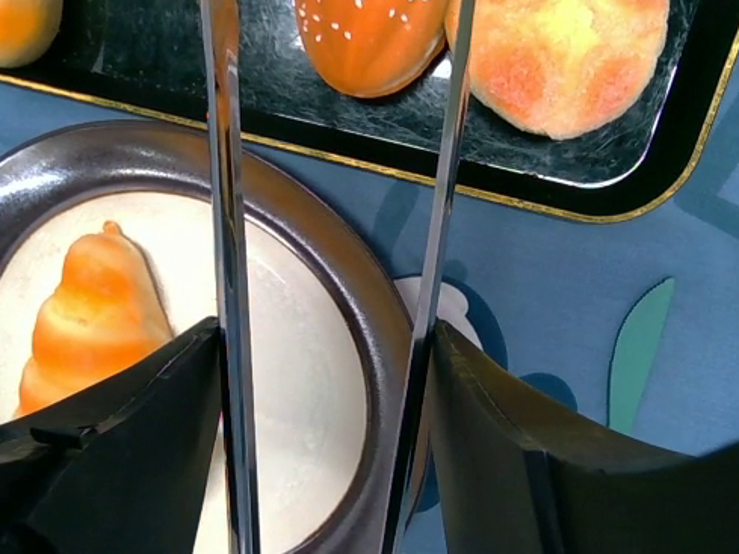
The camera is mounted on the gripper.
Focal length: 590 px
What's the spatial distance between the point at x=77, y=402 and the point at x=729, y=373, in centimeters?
22.3 centimeters.
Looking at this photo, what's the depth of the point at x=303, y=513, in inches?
9.9 inches.
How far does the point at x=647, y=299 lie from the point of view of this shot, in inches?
8.7 inches.
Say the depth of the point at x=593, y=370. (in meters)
0.231 meters.
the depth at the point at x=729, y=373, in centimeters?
22.3 centimeters.
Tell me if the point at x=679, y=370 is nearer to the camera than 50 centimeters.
Yes.
